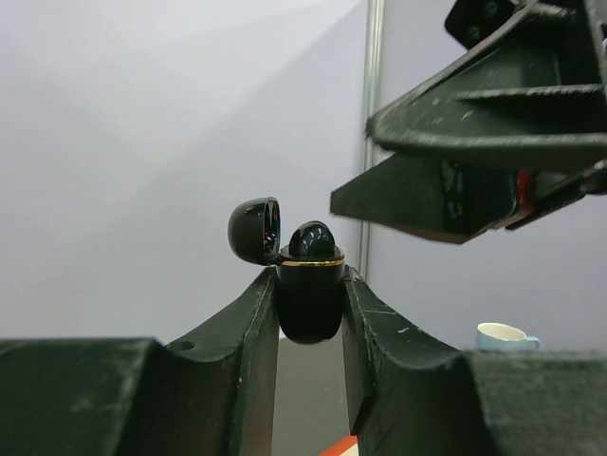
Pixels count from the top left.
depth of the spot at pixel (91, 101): 61 cm
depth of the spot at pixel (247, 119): 80 cm
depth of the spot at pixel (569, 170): 13 cm
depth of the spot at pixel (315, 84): 91 cm
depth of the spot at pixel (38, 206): 58 cm
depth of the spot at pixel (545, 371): 3 cm
